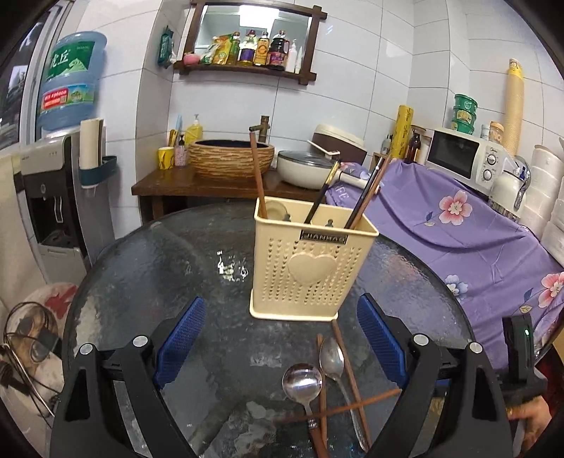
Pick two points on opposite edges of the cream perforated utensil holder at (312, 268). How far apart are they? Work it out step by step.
Physical span ≈ 13.1 cm
Opposite edges: (254, 257), (363, 262)
Apparent span = sqrt((363 - 254)^2 + (262 - 257)^2) = 109 px
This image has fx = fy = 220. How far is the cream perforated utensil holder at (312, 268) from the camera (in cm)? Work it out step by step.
Depth = focal length * physical span / apparent span = 220 * 13.1 / 109 = 26.4 cm
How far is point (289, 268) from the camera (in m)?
0.248
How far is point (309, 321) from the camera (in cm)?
30.2
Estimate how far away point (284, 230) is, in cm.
22.2
